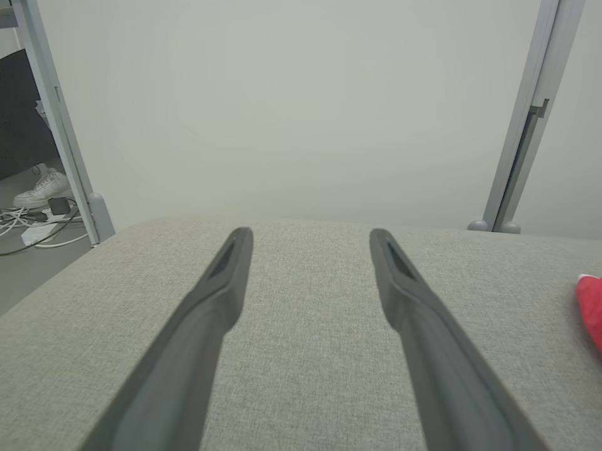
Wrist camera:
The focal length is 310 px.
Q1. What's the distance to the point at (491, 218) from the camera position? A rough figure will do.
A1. Depth: 66 cm.

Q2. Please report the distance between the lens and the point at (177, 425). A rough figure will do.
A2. The camera is 6 cm from the point at (177, 425).

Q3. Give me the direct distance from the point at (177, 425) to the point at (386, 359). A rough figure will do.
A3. approx 19 cm

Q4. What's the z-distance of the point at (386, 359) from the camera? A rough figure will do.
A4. 22 cm or so.

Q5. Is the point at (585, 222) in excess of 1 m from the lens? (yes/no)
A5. no

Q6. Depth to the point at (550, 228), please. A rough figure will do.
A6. Depth: 64 cm.

